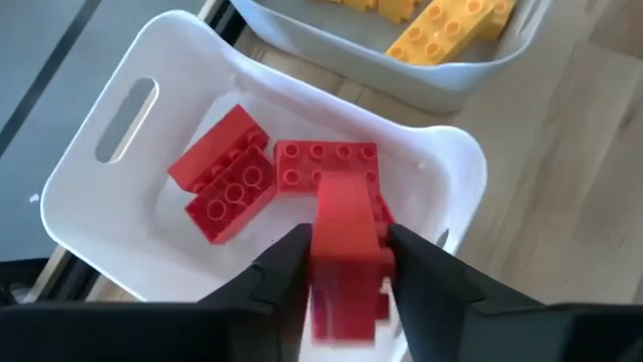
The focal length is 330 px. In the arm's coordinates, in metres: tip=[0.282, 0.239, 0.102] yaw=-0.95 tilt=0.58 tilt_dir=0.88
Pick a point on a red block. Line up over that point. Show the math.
Red block: pixel (346, 246)
Spot straight below the gripper: (354, 240)
Offset right in the picture ≈ 0.000 m
Offset up in the picture ≈ -0.003 m
Picture right, in the arm's axes = (cos(yaw), sin(yaw)) = (cos(-0.95), sin(-0.95)) = (0.582, -0.813)
Picture up, in the arm's axes = (-sin(yaw), cos(yaw)) = (0.813, 0.582)
Move = offset right × picture right + offset up × picture up = 0.000 × (0.582, -0.813) + (-0.003) × (0.813, 0.582) = (-0.002, -0.002) m
New position = tip + move = (0.282, 0.239) + (-0.002, -0.002) = (0.280, 0.237) m
Distance to move = √((-0.002)² + (-0.002)²) = 0.003 m
Lined up before moving (within 0.02 m)? 0.003 < 0.02, so yes
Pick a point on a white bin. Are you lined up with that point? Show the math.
White bin: pixel (120, 160)
Spot straight below the gripper: (354, 240)
Offset right in the picture ≈ -0.157 m
Offset up in the picture ≈ 0.055 m
Picture right, in the arm's axes = (cos(yaw), sin(yaw)) = (cos(-0.95), sin(-0.95)) = (0.582, -0.813)
Picture up, in the arm's axes = (-sin(yaw), cos(yaw)) = (0.813, 0.582)
Move = offset right × picture right + offset up × picture up = -0.157 × (0.582, -0.813) + 0.055 × (0.813, 0.582) = (-0.047, 0.160) m
New position = tip + move = (0.282, 0.239) + (-0.047, 0.160) = (0.235, 0.399) m
Distance to move = √((-0.047)² + 0.160²) = 0.167 m
Lined up (within 0.02 m)? 0.167 ≥ 0.02, so no
